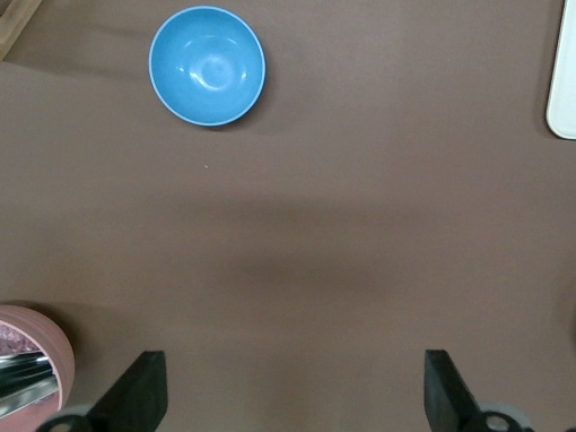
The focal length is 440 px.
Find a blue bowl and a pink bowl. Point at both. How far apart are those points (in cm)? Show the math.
Blue bowl: at (206, 61), depth ≈ 53.8 cm
Pink bowl: at (10, 429), depth ≈ 58.5 cm
Difference in the image plane ≈ 55.3 cm
Depth difference = 58.5 − 53.8 = 4.7 cm
Total distance = √(difference in the image plane² + depth difference²) = √(55.3² + 4.7²) = 55.5 cm
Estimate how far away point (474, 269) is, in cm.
61.5
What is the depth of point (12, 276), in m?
0.601
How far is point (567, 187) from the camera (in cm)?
59.5
